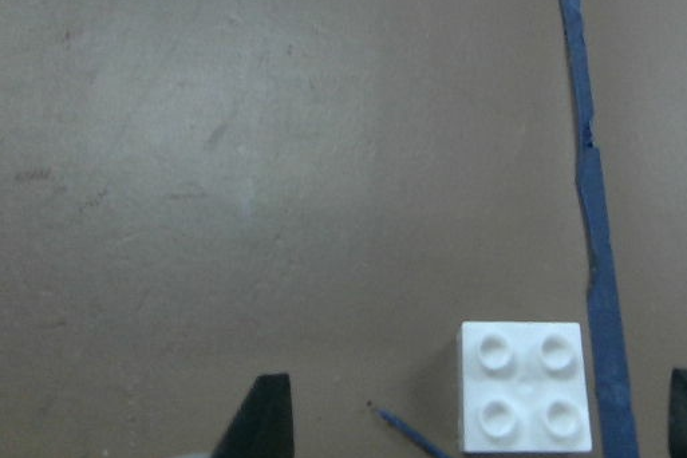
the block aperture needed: 3.2 centimetres
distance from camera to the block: 15.9 centimetres
